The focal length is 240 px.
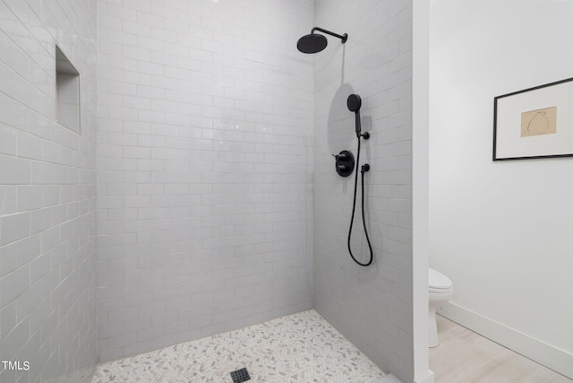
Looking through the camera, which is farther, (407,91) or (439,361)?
(439,361)

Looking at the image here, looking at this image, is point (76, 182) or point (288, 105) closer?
point (76, 182)

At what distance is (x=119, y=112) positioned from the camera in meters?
1.62

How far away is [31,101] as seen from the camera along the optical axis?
81 centimetres

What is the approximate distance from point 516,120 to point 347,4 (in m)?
1.57

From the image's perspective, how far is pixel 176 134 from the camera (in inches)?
69.6

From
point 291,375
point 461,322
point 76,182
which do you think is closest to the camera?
point 76,182

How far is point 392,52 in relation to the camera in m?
1.44

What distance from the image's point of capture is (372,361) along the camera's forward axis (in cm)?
163

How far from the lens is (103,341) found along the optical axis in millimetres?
1615

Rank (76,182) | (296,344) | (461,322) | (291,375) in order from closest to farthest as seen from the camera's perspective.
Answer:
(76,182), (291,375), (296,344), (461,322)

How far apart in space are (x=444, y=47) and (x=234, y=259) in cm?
283

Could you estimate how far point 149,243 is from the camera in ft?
5.64

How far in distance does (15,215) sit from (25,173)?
5.8 inches

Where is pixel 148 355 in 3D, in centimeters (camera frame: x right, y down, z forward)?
(-100, 118, 170)

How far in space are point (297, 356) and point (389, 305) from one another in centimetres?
75

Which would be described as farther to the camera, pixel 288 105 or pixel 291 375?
pixel 288 105

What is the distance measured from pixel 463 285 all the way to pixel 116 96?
3.21 meters

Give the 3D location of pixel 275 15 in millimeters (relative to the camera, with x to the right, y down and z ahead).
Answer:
(-98, -1544, 2076)

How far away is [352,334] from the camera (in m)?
1.82

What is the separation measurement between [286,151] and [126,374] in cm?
196

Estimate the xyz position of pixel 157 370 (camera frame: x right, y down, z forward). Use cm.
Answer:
(-85, 118, 155)

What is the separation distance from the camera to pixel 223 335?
192 cm
